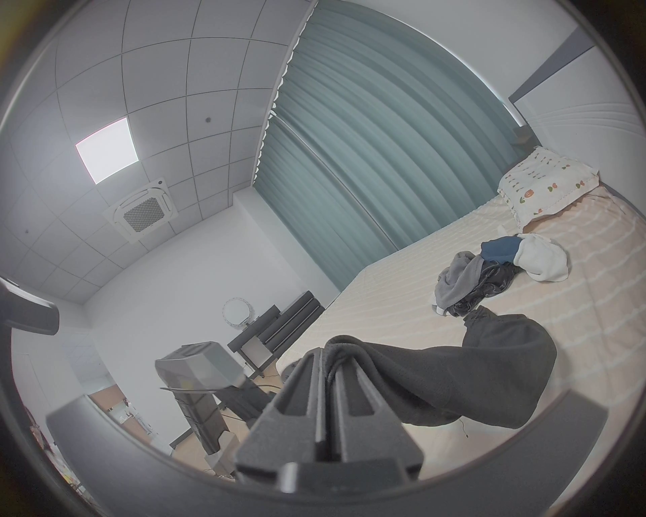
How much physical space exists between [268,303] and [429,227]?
9.338ft

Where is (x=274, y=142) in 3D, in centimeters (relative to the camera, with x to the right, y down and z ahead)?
(-74.1, -177.4, 232.9)

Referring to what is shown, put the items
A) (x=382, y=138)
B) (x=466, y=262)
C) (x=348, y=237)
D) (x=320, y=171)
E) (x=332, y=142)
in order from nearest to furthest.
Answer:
(x=466, y=262)
(x=382, y=138)
(x=332, y=142)
(x=320, y=171)
(x=348, y=237)

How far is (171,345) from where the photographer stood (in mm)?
2179

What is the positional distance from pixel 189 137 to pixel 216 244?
6.587 feet

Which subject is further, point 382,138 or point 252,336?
point 252,336

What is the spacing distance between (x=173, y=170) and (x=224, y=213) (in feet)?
5.369

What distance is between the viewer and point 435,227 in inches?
62.18

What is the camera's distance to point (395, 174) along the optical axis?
1.559 metres

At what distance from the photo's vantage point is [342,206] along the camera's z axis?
7.338ft

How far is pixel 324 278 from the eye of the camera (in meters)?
3.356

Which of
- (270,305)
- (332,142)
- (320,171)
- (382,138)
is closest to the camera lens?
(382,138)

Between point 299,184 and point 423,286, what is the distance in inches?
90.16

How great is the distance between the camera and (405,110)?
1137mm

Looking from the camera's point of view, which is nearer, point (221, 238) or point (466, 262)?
point (466, 262)

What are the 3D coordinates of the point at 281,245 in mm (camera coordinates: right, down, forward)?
(-763, -243, 3207)

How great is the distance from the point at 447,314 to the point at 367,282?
1.015 m

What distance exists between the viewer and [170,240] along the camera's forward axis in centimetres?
267.4

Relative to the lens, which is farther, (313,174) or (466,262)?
(313,174)

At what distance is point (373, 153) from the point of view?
5.150ft

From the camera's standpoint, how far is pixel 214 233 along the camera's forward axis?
10.192 ft

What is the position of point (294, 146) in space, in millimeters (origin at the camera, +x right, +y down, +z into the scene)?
(-388, -1548, 2140)

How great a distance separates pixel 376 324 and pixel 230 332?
2.800 metres
